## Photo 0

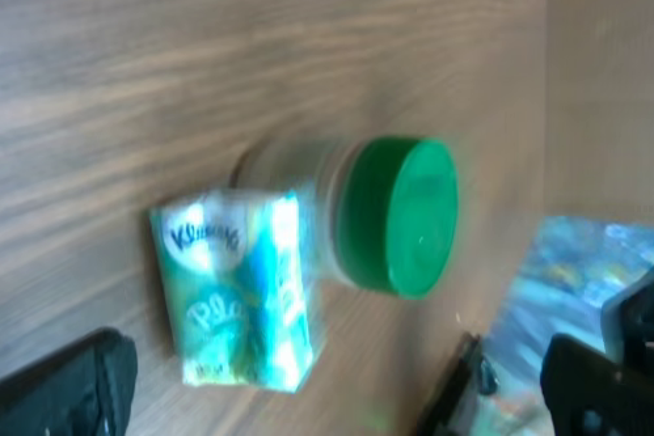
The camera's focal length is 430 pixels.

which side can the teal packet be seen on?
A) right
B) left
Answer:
B)
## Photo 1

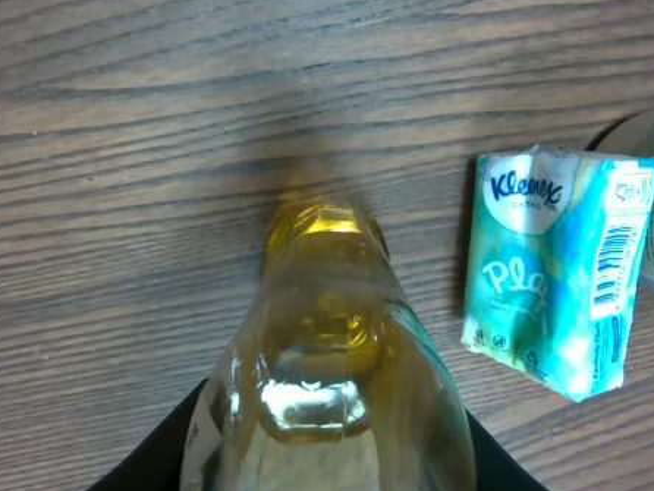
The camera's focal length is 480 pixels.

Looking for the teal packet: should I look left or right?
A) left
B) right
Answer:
B)
